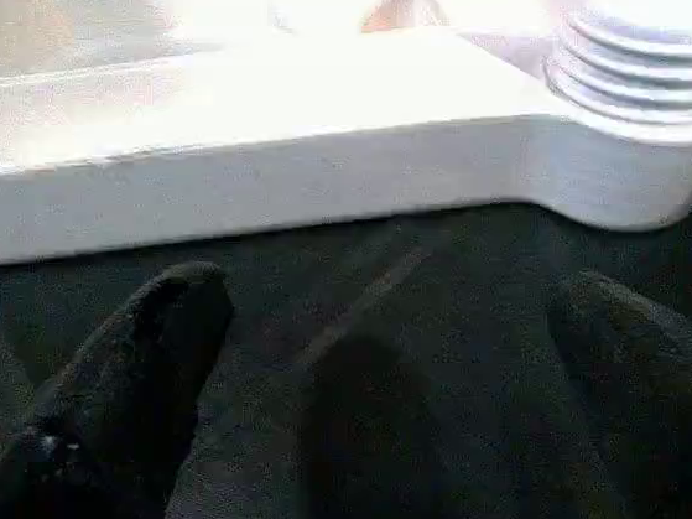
[request] Depth reading at pixel (x=16, y=462)?
[reply] 5.7 cm
[request] Give the depth of pixel (x=333, y=456) relative to the camera.
[reply] 11.9 cm
[request] What's the z-distance of pixel (x=633, y=466) from the camera?
[reply] 7.0 cm
[request] please estimate depth for pixel (x=655, y=387)
[reply] 6.8 cm
[request] What's the range from the camera to pixel (x=370, y=175)?
[reply] 16.3 cm
[request] Estimate how far from the lens pixel (x=62, y=439) is.
[reply] 6.1 cm
[request] is the camera less than 2.8 cm away from pixel (x=649, y=411)
[reply] No
